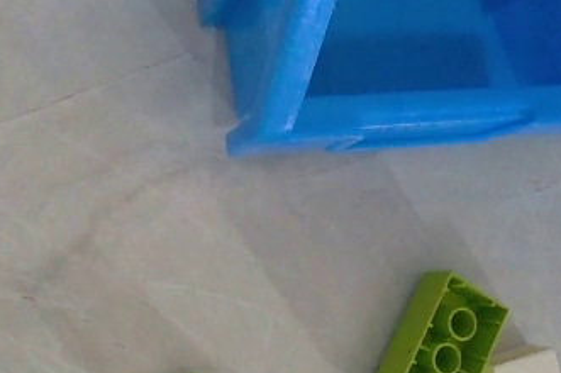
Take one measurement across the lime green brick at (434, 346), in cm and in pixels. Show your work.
Real span ≈ 3.6 cm
Edge pixels: (398, 331), (484, 368)
Apparent span = √((484 - 398)² + (368 - 331)²) = 94 px
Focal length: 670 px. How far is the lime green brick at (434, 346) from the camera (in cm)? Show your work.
Distance = focal length × real span / apparent span = 670 × 3.6 / 94 = 25.7 cm
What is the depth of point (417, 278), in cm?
28.8
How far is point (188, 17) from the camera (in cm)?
28.0
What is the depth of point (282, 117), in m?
0.215
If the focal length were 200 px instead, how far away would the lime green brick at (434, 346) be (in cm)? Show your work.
Distance = focal length × real span / apparent span = 200 × 3.6 / 94 = 7.7 cm
